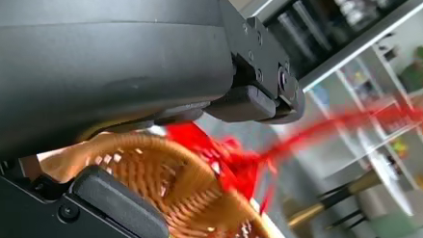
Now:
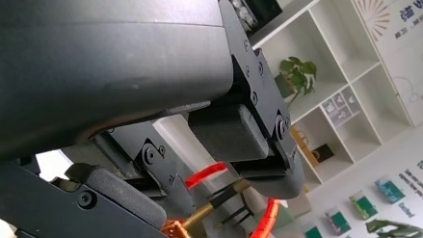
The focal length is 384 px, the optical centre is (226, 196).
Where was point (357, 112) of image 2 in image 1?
out of view
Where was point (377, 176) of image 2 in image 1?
out of view
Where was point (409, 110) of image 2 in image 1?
out of view
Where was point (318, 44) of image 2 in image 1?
out of view
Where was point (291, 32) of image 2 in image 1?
out of view
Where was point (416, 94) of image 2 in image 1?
out of view
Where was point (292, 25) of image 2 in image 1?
out of view
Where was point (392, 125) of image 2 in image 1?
out of view
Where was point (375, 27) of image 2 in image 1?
out of view
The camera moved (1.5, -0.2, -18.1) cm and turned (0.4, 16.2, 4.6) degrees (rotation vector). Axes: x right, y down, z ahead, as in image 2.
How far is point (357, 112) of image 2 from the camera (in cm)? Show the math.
Match in image 1: out of view, so can't triangulate
Estimated depth: about 376.7 cm
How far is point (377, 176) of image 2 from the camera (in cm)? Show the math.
Match in image 1: out of view, so can't triangulate
Estimated depth: about 357.0 cm
